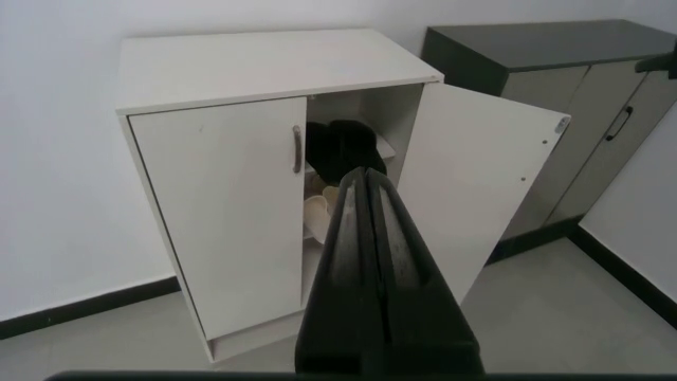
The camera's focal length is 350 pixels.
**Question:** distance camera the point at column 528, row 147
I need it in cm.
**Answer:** ~53.1 centimeters

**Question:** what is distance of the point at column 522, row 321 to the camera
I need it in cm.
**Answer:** ~97.0 centimeters

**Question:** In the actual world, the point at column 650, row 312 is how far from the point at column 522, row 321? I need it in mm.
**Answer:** ~409 millimeters

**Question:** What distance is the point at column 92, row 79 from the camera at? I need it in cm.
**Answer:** ~56.1 centimeters

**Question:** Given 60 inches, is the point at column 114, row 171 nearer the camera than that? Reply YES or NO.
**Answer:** YES

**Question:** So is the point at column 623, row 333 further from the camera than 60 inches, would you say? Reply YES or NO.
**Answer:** NO

